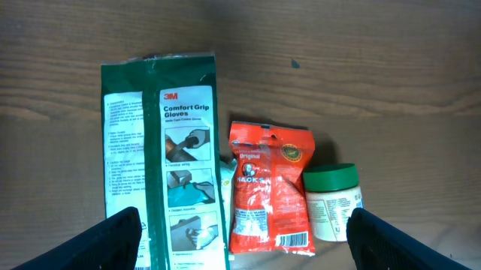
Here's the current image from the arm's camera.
[request] how far left-right is the red snack bag at 273,149 relative to the hand
Reply in plain English.
[reply] The arm's lateral step to align the jaws with the red snack bag at 273,149 is 0.038 meters to the right.
[request] Along the approach direction, how far is the green-lidded jar at 331,180 past the fingertips? Reply in plain English.
[reply] The green-lidded jar at 331,180 lies ahead of the gripper tips, along the gripper axis, by 0.160 meters.
[request] Which direction and how far sideways to align the fingertips with the green glove pack at 162,178? Reply in plain English.
[reply] Centering the tool tip on the green glove pack at 162,178 calls for a sideways translation of 0.086 meters to the left.
[request] Which way should the end effector shift to line up with the green-lidded jar at 331,180, left or right? Reply in plain English.
[reply] The green-lidded jar at 331,180 is positioned to the gripper's right.
